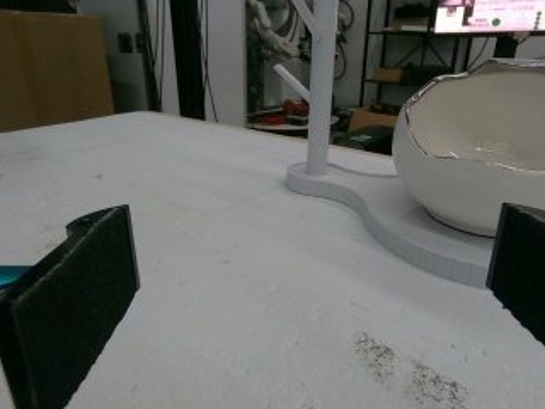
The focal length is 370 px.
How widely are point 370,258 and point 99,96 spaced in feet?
6.941

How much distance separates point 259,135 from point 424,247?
35.5 cm

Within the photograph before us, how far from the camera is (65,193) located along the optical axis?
0.350 metres

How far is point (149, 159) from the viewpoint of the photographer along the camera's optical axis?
44.5 centimetres

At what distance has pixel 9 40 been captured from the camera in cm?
162.9

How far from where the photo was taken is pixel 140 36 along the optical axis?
7.590 feet

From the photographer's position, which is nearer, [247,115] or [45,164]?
[45,164]

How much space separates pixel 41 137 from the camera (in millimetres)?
539

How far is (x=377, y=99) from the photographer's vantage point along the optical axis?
326.9 cm

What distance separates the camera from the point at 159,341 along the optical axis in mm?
179

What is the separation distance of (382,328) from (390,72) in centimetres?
317.8

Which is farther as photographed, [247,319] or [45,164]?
[45,164]

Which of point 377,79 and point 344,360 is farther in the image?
point 377,79

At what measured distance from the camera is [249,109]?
3247 millimetres

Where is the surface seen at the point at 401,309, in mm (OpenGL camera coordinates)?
(69, -56, -199)

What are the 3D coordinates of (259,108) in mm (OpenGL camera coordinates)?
(-115, 869, -3342)

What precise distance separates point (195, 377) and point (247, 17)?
316.4 centimetres

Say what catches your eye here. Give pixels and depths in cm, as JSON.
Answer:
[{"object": "bowl", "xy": [506, 145], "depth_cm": 27.7}]
